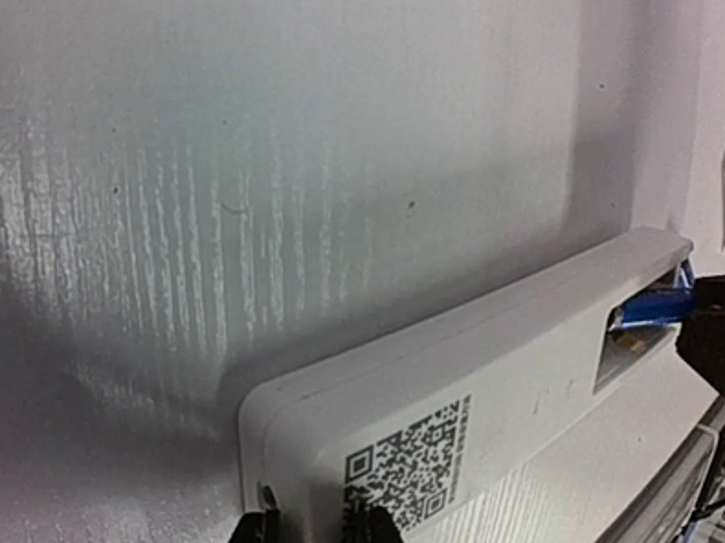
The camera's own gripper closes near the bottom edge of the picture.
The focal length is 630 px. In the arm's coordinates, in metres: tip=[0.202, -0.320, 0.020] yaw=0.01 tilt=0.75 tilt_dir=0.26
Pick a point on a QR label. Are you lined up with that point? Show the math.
QR label: at (408, 463)
Spot straight below the gripper: (311, 539)
Error right in the image ≈ 0.015 m
Error up in the image ≈ 0.012 m
Image right, in the arm's axes = (cos(yaw), sin(yaw)) = (cos(0.01), sin(0.01)) = (1.000, 0.010)
Image up, in the arm's axes = (-sin(yaw), cos(yaw)) = (-0.010, 1.000)
Move = error right * image right + error up * image up = 0.015 * (1.000, 0.010) + 0.012 * (-0.010, 1.000) = (0.015, 0.012) m
Target = tip + move = (0.202, -0.320) + (0.015, 0.012) = (0.217, -0.308) m
Distance to move = sqrt(0.015^2 + 0.012^2) = 0.019 m
Lined up (within 0.02 m)? 0.019 < 0.02, so yes
